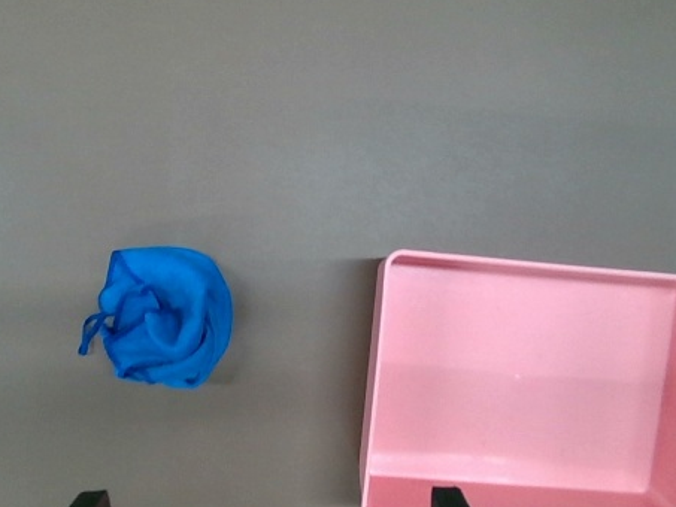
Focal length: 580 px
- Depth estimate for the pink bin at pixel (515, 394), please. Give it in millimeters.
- 583 mm.
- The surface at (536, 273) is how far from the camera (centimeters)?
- 57.8 cm.
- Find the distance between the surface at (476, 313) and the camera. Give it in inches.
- 22.7 in.
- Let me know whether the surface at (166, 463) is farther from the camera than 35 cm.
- Yes.
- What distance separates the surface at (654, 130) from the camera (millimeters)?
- 585 mm.
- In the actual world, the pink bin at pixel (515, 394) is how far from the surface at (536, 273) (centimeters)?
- 12.3 cm.
